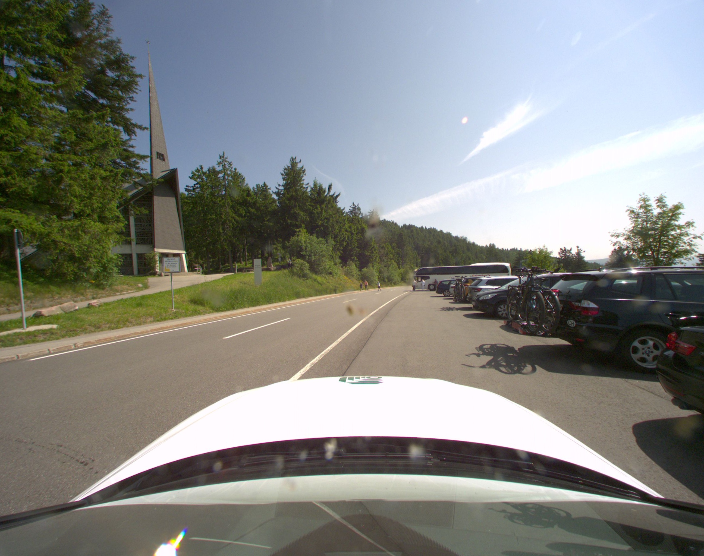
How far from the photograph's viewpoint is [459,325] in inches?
322

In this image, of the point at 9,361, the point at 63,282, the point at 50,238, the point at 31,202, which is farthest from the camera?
the point at 63,282

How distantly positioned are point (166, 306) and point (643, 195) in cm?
2156

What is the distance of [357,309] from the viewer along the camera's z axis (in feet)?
46.5

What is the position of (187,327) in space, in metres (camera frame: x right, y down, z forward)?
(-6.50, 1.95, 10.13)

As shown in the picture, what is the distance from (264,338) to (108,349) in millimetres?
4003

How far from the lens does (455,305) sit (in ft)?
47.0

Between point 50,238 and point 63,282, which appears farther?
point 63,282

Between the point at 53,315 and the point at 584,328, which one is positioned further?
the point at 53,315

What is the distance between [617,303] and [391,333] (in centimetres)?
454

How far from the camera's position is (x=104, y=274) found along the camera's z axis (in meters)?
16.8

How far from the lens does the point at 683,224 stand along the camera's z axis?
29.6 ft

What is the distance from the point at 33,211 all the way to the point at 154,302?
7.21 meters

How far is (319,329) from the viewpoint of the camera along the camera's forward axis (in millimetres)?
8395

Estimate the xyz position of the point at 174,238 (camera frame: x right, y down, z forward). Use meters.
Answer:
(-23.25, -4.74, 33.59)

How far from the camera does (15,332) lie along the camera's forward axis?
8.14 meters

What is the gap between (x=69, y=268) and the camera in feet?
48.3

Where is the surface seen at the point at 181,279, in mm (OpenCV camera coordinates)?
(-17983, 308, 26982)

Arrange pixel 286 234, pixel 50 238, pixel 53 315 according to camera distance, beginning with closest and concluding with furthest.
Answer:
pixel 53 315
pixel 50 238
pixel 286 234

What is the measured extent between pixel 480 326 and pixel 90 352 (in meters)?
10.5

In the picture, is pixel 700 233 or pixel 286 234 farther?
pixel 286 234

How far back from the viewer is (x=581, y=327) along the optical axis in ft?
14.2

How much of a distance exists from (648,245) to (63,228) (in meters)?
26.4
